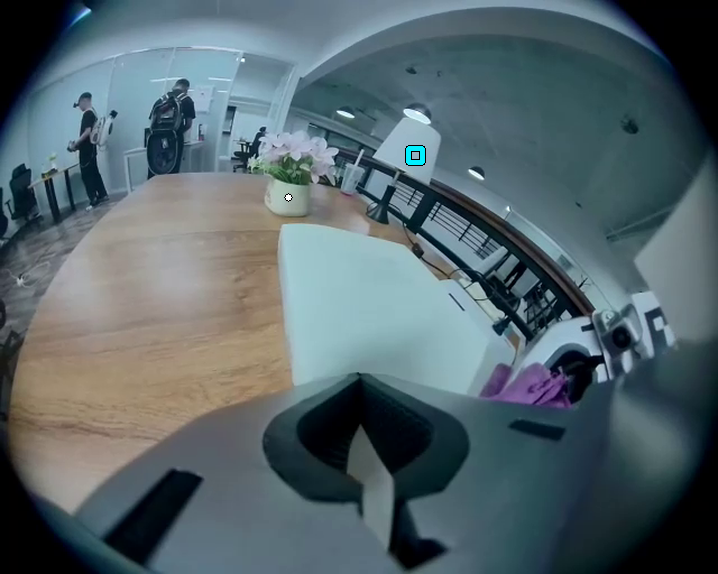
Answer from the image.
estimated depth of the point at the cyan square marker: 43.3 cm
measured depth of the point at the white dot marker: 34.7 cm
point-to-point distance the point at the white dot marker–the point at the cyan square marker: 40.7 cm
